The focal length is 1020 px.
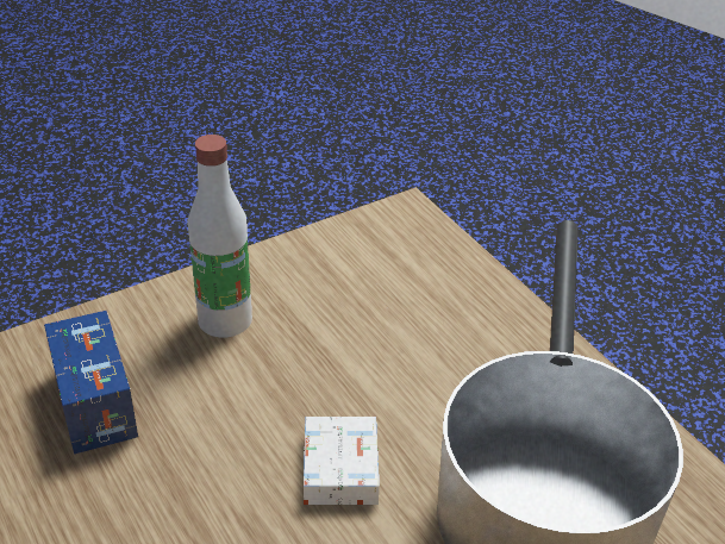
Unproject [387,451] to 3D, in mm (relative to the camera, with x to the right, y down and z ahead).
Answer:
(24, 175, 990)

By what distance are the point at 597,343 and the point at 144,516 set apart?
1.640 m

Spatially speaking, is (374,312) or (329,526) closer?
(329,526)

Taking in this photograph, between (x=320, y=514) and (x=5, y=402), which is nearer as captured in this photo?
(x=320, y=514)

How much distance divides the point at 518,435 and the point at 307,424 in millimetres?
208

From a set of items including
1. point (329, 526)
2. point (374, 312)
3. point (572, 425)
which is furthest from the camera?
point (374, 312)

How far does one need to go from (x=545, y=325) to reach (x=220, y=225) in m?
0.381

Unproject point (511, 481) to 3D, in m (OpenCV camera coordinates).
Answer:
(0.140, 0.198, 0.961)

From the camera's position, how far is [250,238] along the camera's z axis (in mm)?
2650

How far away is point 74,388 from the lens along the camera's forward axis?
947 millimetres

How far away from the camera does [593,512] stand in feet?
3.073

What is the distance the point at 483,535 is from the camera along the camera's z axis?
83.5 centimetres

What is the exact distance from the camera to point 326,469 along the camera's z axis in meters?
0.935

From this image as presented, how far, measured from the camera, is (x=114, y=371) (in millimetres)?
965

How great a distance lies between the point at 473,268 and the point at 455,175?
5.626 feet

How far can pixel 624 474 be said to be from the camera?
3.170ft

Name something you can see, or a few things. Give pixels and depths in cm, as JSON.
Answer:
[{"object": "box", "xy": [91, 381], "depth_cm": 95.4}, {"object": "pot", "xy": [555, 457], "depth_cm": 98.5}, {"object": "bottle", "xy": [219, 245], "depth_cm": 102.4}]

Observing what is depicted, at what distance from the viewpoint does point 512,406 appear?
0.975m
